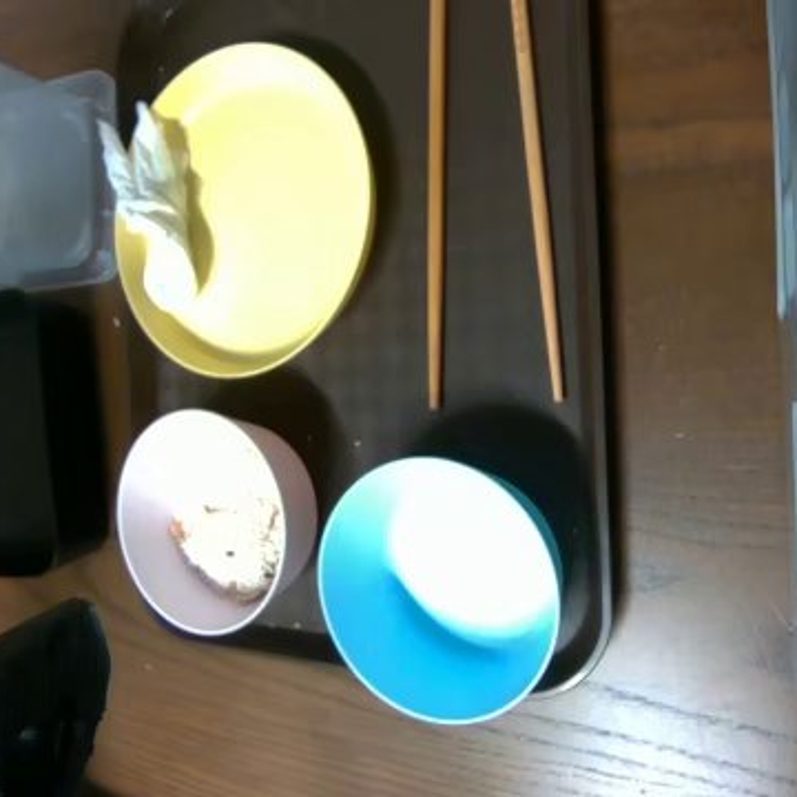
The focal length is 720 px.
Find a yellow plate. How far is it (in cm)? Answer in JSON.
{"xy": [260, 114], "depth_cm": 40.5}
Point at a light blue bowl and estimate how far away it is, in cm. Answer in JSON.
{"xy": [452, 674], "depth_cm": 34.8}
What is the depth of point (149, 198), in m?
0.410
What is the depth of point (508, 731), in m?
0.355
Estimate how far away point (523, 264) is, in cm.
34.2
